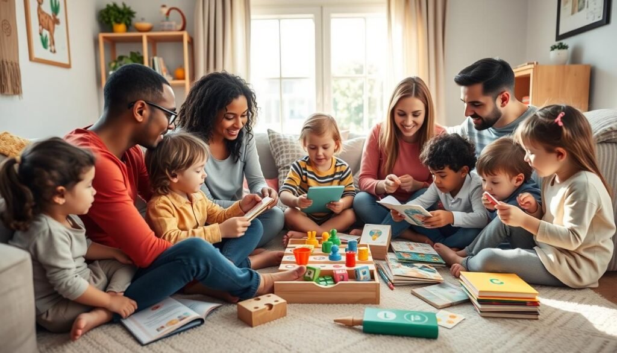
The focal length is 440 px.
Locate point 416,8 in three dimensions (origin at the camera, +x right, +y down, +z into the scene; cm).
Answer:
(97, -151, 394)

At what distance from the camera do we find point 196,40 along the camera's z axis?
3994 mm

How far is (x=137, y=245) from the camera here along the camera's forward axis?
133 centimetres

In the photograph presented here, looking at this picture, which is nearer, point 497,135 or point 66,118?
point 497,135

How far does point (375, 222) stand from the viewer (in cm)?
225

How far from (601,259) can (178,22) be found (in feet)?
12.7

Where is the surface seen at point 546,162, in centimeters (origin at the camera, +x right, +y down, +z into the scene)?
(84, -5, 155)

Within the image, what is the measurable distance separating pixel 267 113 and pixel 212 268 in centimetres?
315

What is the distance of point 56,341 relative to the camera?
4.14 feet

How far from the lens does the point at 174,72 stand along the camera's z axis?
4.18 meters

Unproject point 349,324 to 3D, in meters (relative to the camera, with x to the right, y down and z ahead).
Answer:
(0.12, 0.44, 1.31)

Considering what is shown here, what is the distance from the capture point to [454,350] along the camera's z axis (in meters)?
1.19

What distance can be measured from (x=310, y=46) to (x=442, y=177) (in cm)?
265

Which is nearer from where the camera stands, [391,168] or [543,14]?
[391,168]

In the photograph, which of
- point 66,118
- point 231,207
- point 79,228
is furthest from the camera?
point 66,118

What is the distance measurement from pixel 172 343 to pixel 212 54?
3224 millimetres

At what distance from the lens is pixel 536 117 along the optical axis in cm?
158

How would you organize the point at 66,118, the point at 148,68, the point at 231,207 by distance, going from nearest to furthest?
the point at 148,68 → the point at 231,207 → the point at 66,118

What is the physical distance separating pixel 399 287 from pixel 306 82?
3.01m

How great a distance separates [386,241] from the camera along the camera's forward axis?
1.94 metres

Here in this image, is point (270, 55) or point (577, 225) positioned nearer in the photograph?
point (577, 225)

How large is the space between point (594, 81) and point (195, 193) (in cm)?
294

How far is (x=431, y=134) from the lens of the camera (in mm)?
2283
